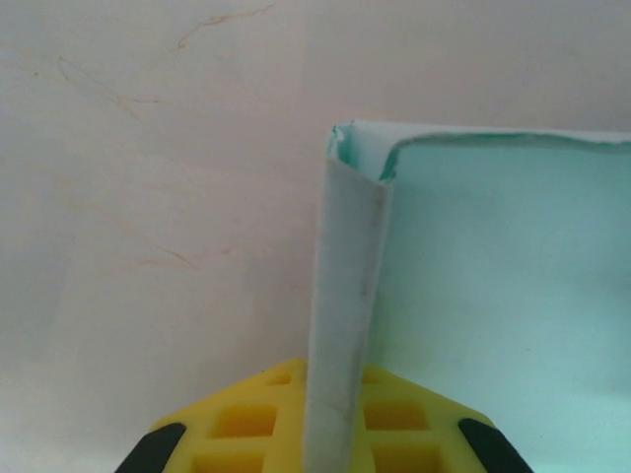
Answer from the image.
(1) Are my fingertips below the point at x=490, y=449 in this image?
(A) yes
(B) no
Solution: (B) no
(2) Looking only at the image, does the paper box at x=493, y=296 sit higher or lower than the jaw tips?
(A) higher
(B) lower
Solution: (A) higher
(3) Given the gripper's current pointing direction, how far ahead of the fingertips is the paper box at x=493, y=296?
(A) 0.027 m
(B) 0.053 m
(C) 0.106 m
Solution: (A) 0.027 m
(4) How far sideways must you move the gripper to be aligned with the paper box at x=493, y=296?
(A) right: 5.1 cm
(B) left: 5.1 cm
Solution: (A) right: 5.1 cm
